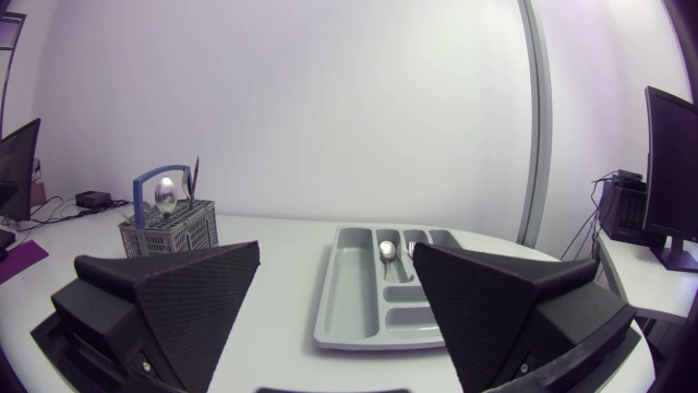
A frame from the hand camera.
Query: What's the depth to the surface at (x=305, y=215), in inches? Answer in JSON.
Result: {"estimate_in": 32.6}
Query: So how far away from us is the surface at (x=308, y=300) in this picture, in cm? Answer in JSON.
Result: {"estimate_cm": 38.7}
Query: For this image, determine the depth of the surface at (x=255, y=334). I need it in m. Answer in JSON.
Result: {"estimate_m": 0.292}
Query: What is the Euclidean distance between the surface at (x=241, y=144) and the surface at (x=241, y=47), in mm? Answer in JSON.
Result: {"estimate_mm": 349}
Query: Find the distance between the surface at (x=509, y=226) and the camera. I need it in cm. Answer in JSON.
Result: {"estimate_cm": 81.4}
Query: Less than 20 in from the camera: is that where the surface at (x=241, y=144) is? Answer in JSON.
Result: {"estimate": false}
